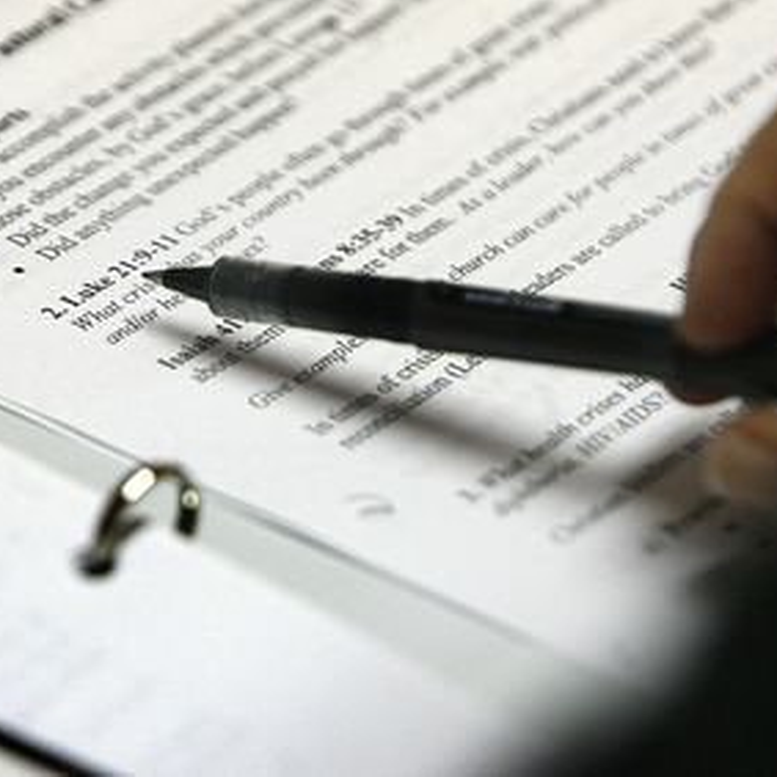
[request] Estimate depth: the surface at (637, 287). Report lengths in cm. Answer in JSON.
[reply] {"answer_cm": 37.0}
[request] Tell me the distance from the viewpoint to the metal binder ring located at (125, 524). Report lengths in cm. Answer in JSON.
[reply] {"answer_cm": 33.8}
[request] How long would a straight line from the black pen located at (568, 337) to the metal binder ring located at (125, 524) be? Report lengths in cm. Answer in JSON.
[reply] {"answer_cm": 7.0}
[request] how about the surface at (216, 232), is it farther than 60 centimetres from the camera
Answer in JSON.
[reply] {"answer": false}
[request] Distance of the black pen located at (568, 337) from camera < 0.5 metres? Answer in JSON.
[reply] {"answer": true}
